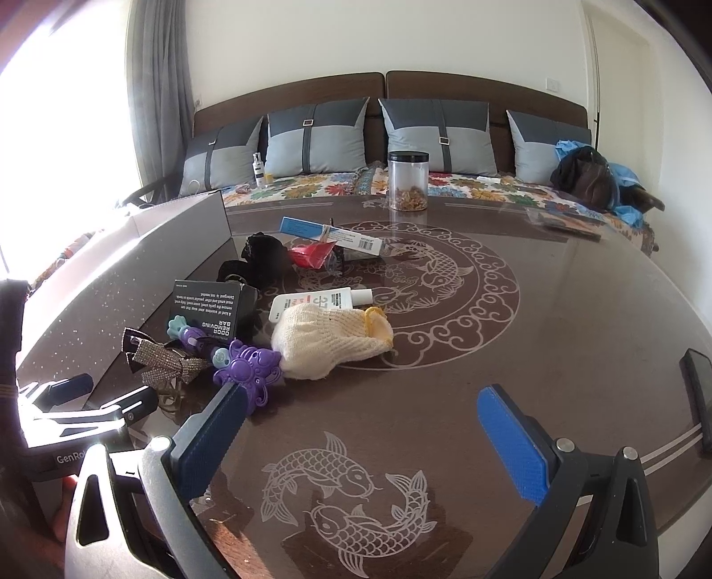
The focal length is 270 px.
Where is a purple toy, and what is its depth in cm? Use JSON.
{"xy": [253, 369], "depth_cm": 19.8}
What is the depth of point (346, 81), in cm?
113.6
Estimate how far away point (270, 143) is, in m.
1.25
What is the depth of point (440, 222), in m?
0.48
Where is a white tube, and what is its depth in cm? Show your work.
Location: (342, 298)
Opposite edges: (270, 309), (371, 291)
Size in pixels = √((371 - 270)² + (309 - 291)²) = 103 px
Physical size ≈ 10.7 cm
Distance from the camera = focal length · physical size / size in pixels = 270 · 10.7 / 103 = 28.0 cm
